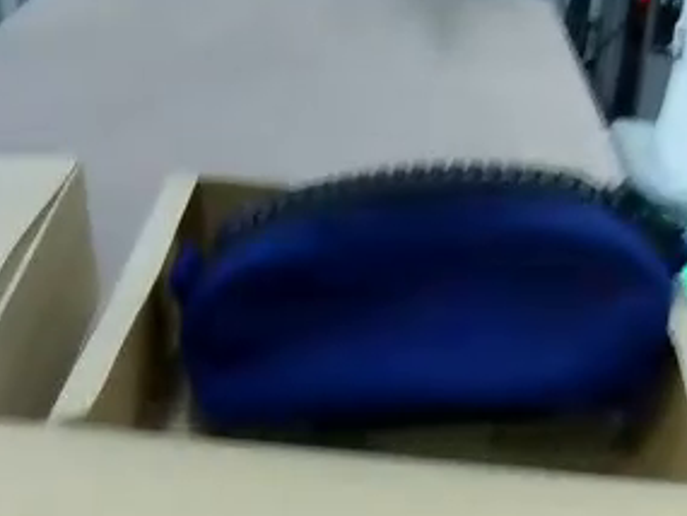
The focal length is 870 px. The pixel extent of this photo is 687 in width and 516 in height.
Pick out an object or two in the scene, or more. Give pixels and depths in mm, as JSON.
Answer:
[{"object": "pouch", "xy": [418, 307], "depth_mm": 360}]

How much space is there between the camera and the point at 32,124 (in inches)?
26.33

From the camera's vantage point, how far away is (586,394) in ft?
1.185

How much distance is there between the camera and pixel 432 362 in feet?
1.187

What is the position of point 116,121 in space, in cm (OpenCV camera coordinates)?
(-17.6, -11.1, 67.1)

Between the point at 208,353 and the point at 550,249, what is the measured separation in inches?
5.92

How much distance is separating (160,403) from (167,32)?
1.762 feet

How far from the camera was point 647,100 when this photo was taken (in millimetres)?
1985

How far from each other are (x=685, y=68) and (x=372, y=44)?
12.82 inches

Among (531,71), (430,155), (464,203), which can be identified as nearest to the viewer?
(464,203)

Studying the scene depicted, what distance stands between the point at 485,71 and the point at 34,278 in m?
0.523

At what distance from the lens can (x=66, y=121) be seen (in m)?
0.670

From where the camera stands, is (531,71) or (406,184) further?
(531,71)

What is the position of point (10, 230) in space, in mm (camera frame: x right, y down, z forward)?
(-147, -15, 370)

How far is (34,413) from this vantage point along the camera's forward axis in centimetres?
38.0

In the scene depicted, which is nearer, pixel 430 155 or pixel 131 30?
pixel 430 155

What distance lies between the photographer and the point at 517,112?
71.8 cm

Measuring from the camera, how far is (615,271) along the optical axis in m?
0.341
